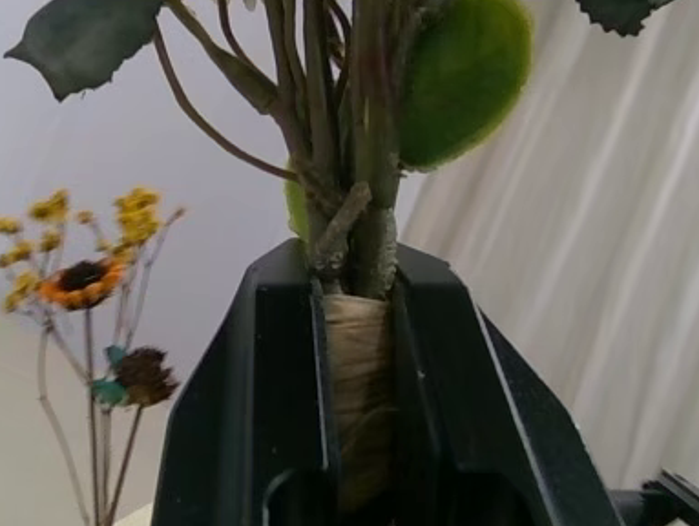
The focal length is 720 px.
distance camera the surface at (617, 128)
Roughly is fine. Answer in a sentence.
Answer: The surface at (617, 128) sits 121 cm from the camera.
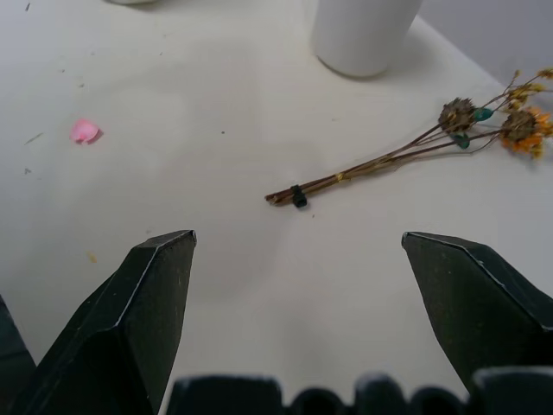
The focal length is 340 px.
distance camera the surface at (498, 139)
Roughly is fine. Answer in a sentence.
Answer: The surface at (498, 139) sits 28 cm from the camera.
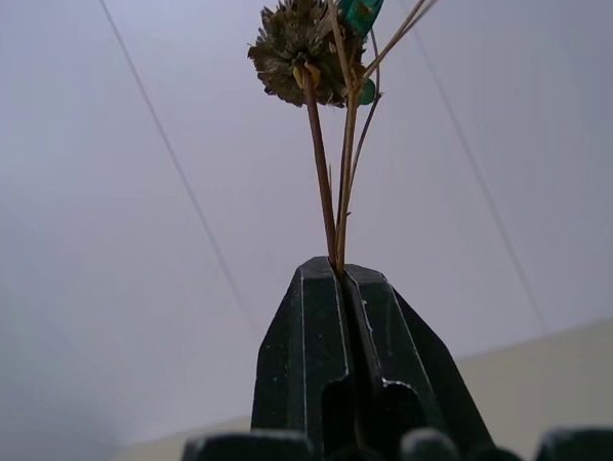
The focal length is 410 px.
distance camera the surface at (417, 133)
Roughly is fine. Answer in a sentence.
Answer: The surface at (417, 133) sits 53 cm from the camera.
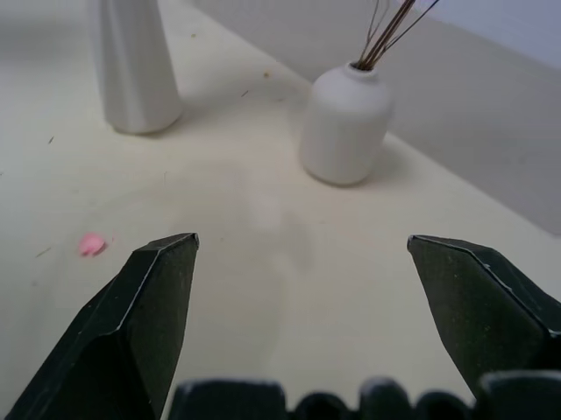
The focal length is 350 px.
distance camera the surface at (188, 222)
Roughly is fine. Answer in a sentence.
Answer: The surface at (188, 222) sits 28 cm from the camera.
